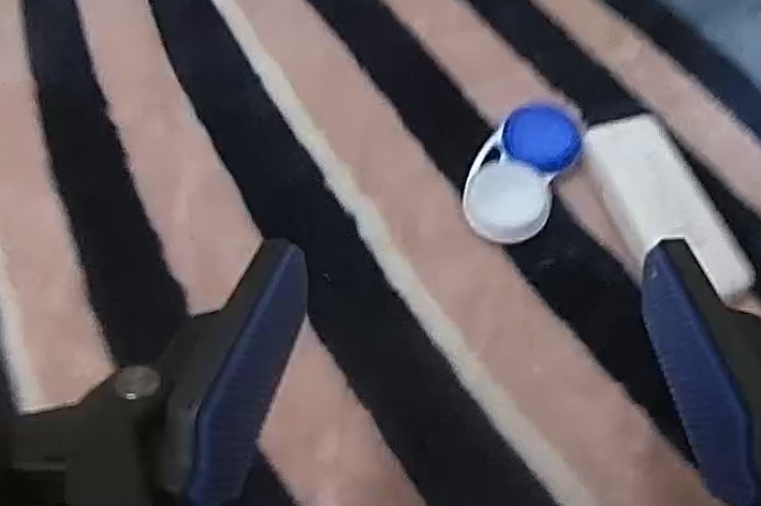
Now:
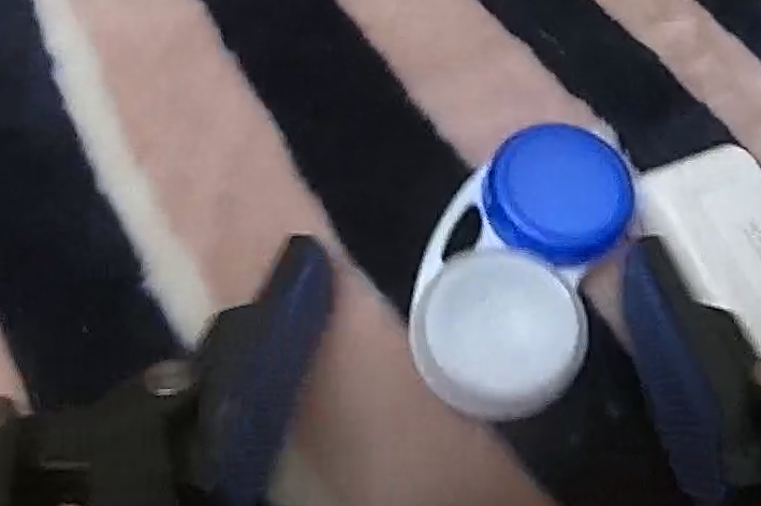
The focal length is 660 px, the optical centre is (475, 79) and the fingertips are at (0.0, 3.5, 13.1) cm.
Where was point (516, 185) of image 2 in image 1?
[517, 134]
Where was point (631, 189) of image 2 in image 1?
[580, 135]
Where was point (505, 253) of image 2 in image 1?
[510, 164]
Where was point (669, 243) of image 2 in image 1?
[602, 162]
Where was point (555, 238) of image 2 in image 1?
[536, 158]
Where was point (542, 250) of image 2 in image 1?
[530, 164]
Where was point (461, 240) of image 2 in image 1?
[491, 161]
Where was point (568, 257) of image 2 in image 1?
[544, 168]
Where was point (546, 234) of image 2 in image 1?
[532, 156]
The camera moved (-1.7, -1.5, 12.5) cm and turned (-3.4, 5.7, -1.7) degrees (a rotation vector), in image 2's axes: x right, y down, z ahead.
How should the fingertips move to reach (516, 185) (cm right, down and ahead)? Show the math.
Same point in image 1: (517, 134)
Lens distortion: small
Corrected for the turn = (517, 134) rotated by (3.4, -5.7, 1.7) degrees = (450, 95)
Disparity in y = 95 - 185 = -90 px
Pixels from centre = 95 - 79 = 16 px
Depth = (focal length * move down - pixels from centre * move ahead) / disparity = (660 * (-1.5) - 16 * 12.5) / (-90) = (-990 - 200) / (-90) = -1190 / (-90) = 13.2 cm
Right of the camera = (x - centre x) * depth / focal length = (516 - 475) * 13.2 / 660 = 0.8 cm
Down from the camera = (y - centre y) * depth / focal length = (185 - 79) * 13.2 / 660 = 2.1 cm
Offset = (right, down, depth) - fingertips = (0.8, 2.1, 13.2) - (0.0, 3.5, 13.1) = (0.8, -1.4, 0.1) cm
Between the fingers? maybe
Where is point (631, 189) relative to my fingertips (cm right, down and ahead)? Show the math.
Same point in image 1: (580, 135)
Lens distortion: small
Corrected for the turn = (580, 135) rotated by (3.4, -5.7, 1.7) degrees = (512, 97)
Disparity in x = 512 - 631 = -119 px
Pixels from centre = 512 - 475 = 37 px
Depth = (focal length * move right - pixels from centre * move ahead) / disparity = (660 * (-1.7) - 37 * 12.5) / (-119) = (-1122 - 462.5) / (-119) = -1584.5 / (-119) = 13.3 cm
Right of the camera = (x - centre x) * depth / focal length = (631 - 475) * 13.3 / 660 = 3.1 cm
Down from the camera = (y - centre y) * depth / focal length = (189 - 79) * 13.3 / 660 = 2.2 cm
Offset = (right, down, depth) - fingertips = (3.1, 2.2, 13.3) - (0.0, 3.5, 13.1) = (3.1, -1.3, 0.2) cm
Between the fingers? maybe
